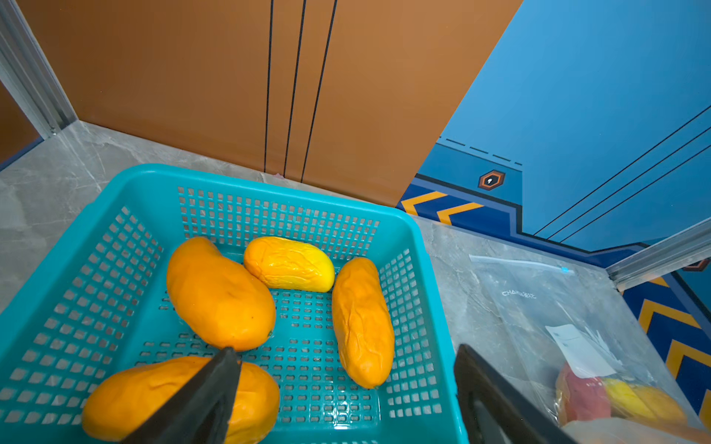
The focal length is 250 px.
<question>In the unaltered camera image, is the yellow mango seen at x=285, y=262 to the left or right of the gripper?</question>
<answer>Left</answer>
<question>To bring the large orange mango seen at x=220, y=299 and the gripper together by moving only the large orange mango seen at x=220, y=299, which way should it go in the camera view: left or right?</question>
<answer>Right</answer>
